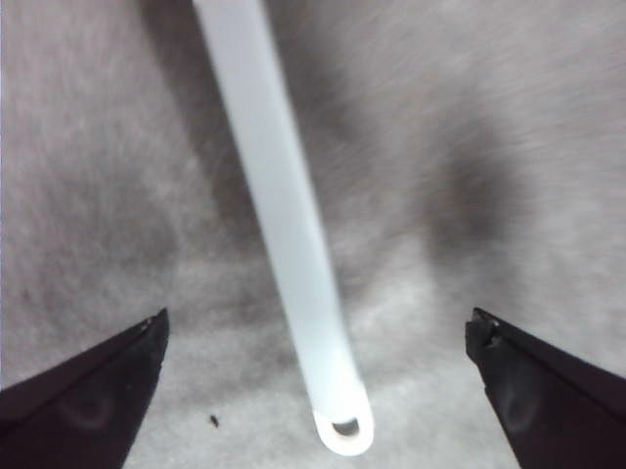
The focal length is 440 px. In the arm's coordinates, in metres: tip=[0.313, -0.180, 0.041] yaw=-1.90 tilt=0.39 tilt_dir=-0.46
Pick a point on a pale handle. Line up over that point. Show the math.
Pale handle: at (283, 234)
Where the gripper would land: (317, 316)
Offset right in the picture ≈ -0.012 m
Offset up in the picture ≈ 0.028 m
Picture right, in the arm's axes = (cos(yaw), sin(yaw)) = (cos(-1.90), sin(-1.90)) = (-0.323, -0.946)
Picture up, in the arm's axes = (-sin(yaw), cos(yaw)) = (0.946, -0.323)
Move = offset right × picture right + offset up × picture up = -0.012 × (-0.323, -0.946) + 0.028 × (0.946, -0.323) = (0.030, 0.002) m
Goal = tip + move = (0.313, -0.180) + (0.030, 0.002) = (0.343, -0.178) m
Length of the move = √(0.030² + 0.002²) = 0.030 m
Lined up before the move (within 0.02 m)? 0.030 ≥ 0.02, so no
